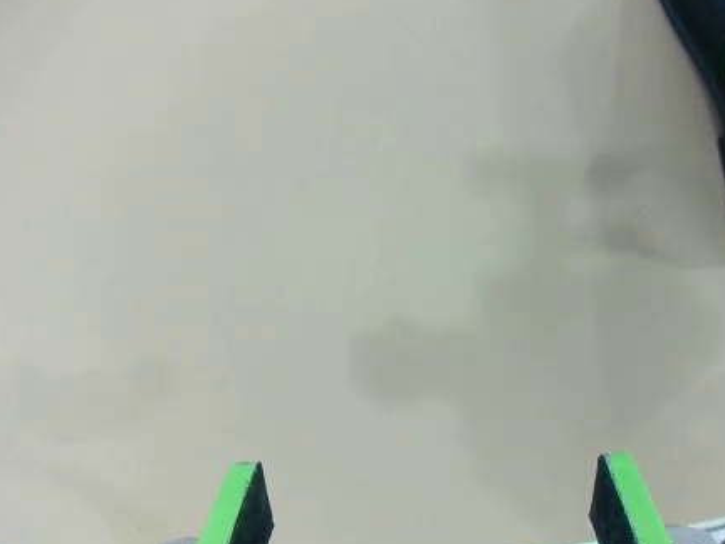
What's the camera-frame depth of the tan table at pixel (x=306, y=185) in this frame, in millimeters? 319 millimeters
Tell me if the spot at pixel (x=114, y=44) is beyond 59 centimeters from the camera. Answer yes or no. no
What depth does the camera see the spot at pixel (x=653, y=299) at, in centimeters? 30.5 centimeters
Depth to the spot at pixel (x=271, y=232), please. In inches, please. 12.7 inches
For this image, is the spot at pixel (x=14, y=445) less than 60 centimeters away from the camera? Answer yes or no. yes
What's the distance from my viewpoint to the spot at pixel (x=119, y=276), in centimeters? 33.5 centimeters
